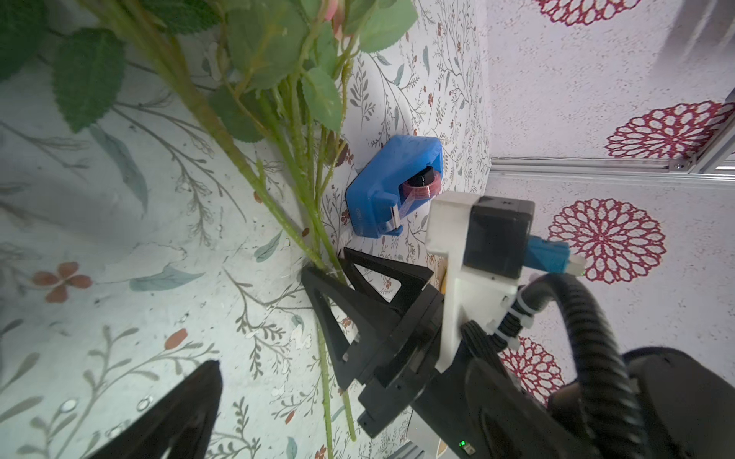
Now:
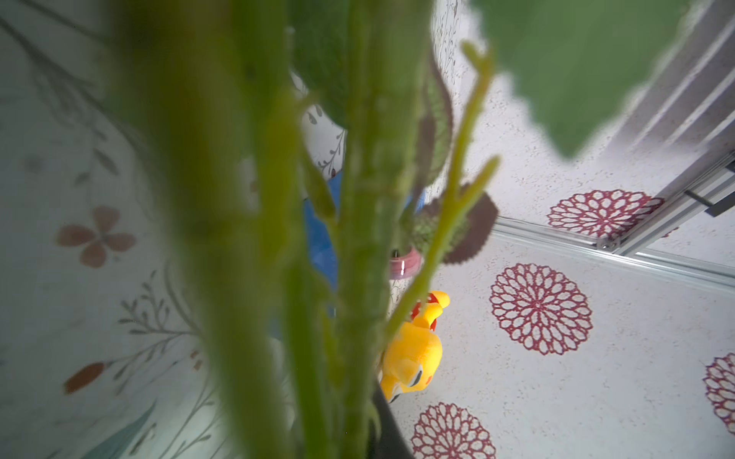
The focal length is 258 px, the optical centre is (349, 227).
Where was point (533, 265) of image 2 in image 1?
[594, 200]
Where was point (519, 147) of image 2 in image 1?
[558, 87]
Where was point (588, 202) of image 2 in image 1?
[649, 124]
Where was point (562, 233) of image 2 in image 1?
[626, 162]
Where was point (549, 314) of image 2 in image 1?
[615, 245]
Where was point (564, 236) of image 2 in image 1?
[629, 165]
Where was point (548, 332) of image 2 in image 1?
[613, 262]
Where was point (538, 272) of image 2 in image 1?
[601, 206]
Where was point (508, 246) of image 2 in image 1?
[565, 186]
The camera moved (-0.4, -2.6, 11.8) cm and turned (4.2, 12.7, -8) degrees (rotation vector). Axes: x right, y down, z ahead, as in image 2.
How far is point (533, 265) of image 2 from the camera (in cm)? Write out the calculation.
In image 1: (594, 200)
Lens distortion: small
Without the rotation = (594, 200) rotated by (-4.2, -12.7, 8) degrees = (503, 247)
Parallax in x = 503 - 533 = -30 px
Pixels from centre = 503 - 349 = 154 px
Depth = (focal length * move right - pixels from centre * move ahead) / parallax = (258 * (-0.4) - 154 * 11.8) / (-30) = (-103.2 - 1817.2) / (-30) = -1920.4 / (-30) = 64.0 cm
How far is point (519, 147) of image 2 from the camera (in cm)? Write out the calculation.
In image 1: (558, 87)
Lens distortion: small, but non-square pixels can throw off triangulation
Depth ≈ 50.2 cm
